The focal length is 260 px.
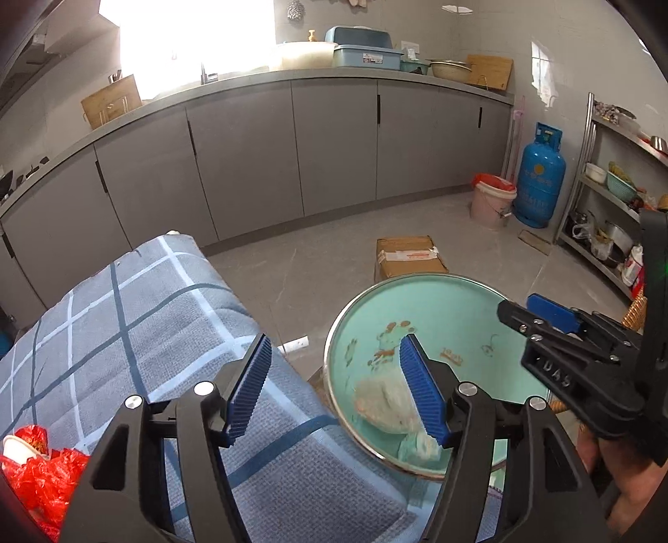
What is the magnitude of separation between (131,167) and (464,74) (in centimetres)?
181.2

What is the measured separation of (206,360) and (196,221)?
99.2 cm

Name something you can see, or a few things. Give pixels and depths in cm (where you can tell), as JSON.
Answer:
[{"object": "clear bag", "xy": [385, 403]}, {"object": "basin", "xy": [451, 301], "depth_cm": 28.3}, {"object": "blanket", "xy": [125, 309], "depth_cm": 24.7}]

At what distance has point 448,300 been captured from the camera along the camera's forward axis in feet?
0.93

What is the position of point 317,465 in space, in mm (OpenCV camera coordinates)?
(-11, 124, 134)

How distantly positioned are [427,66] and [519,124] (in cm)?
77.7

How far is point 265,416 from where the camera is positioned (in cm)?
16.2

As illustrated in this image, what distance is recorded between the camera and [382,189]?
1.32 m

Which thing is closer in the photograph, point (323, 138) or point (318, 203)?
point (323, 138)

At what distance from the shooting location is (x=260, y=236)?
47.57 inches

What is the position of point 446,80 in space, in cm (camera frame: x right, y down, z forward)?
(61.0, -105.5, 100.5)

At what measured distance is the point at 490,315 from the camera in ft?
0.85

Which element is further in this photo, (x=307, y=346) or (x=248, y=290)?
(x=248, y=290)

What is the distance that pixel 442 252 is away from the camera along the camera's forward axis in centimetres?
111.5

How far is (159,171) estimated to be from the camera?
79.1 centimetres

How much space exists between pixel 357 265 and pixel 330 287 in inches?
6.44

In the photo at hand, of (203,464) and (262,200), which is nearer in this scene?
(203,464)

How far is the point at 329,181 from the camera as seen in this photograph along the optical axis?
1.17 m
